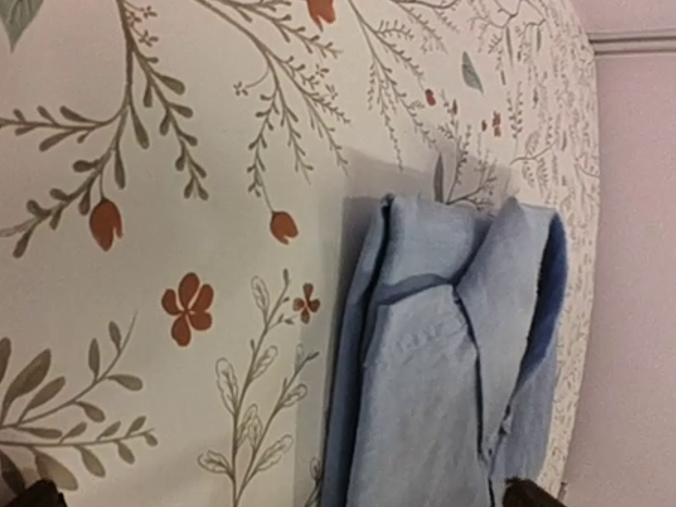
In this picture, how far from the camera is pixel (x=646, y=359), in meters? 0.690
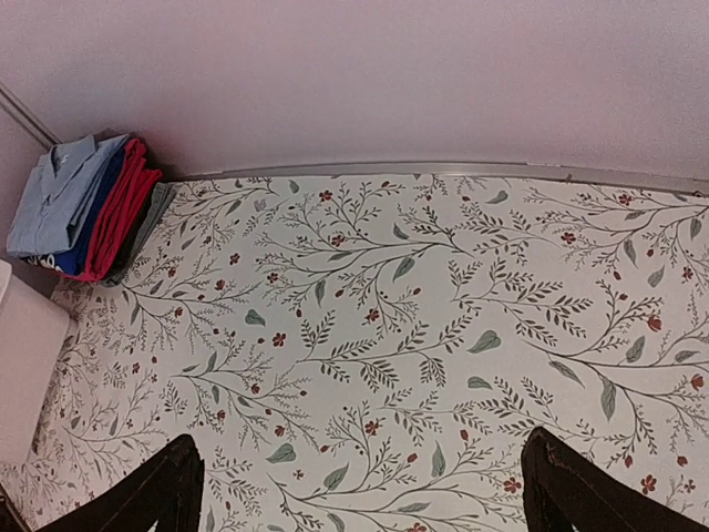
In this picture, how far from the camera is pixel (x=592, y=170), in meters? 0.378
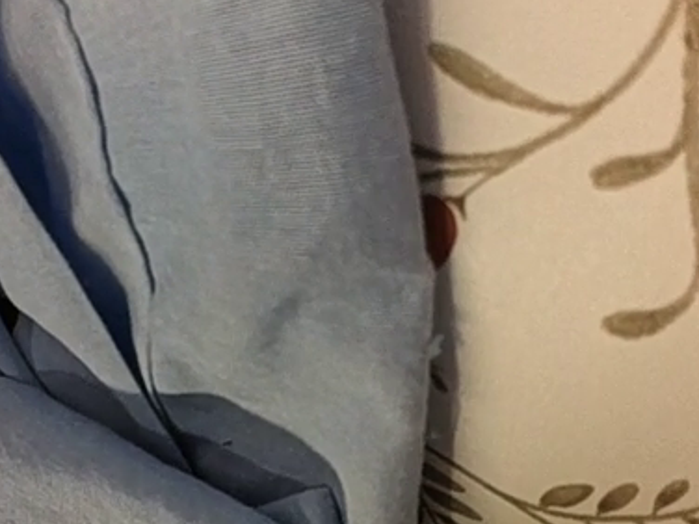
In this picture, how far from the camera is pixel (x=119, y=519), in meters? 0.100
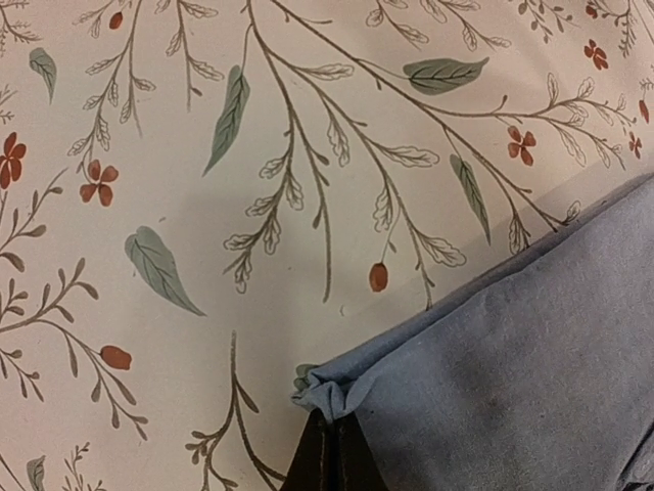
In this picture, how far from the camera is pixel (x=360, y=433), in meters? 0.077
